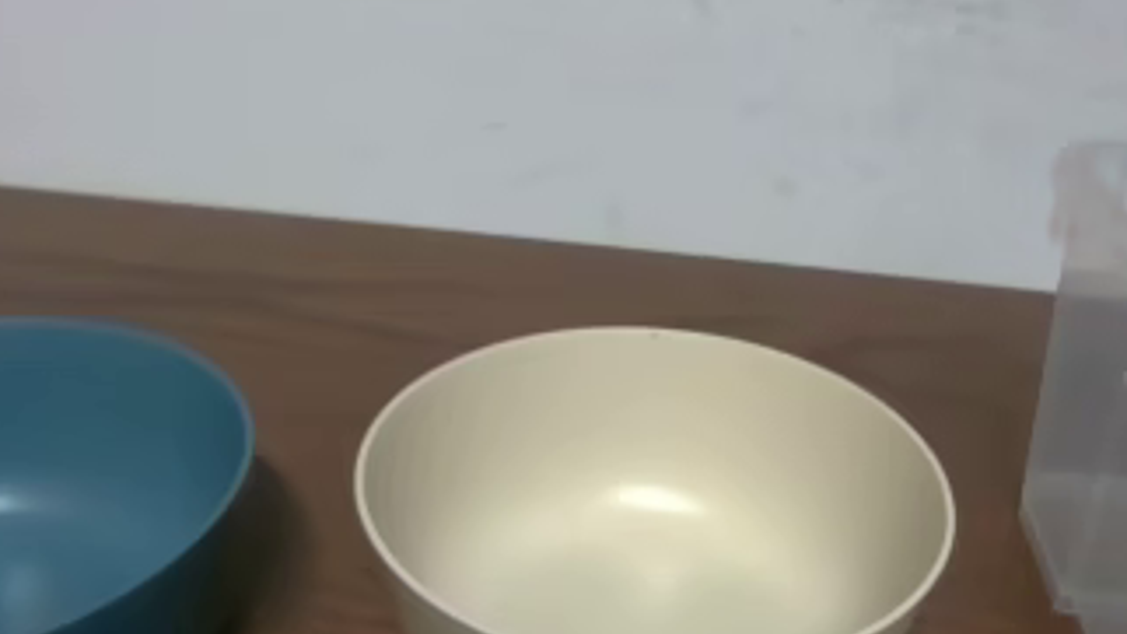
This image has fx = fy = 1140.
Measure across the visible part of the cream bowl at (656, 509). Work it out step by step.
True size ~ 15.7 cm
Edges: (383, 558), (946, 558)
Size in the image = 946 - 383 = 563 px
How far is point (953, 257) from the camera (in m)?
0.609
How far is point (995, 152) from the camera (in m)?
0.578
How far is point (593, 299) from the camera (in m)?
0.563
